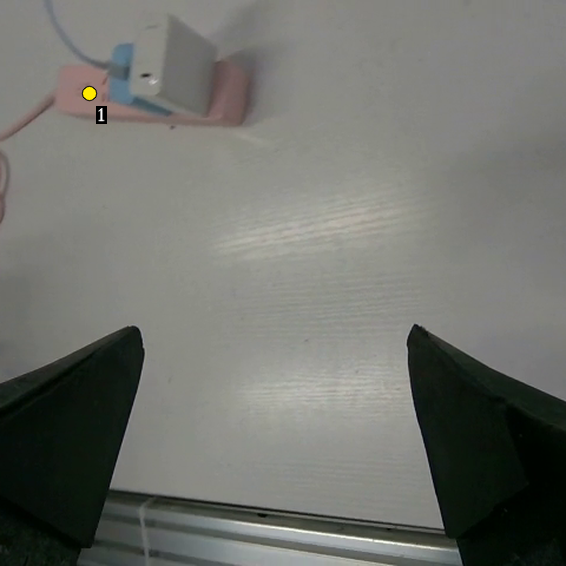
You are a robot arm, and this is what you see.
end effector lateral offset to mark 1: left: 7.0 inches
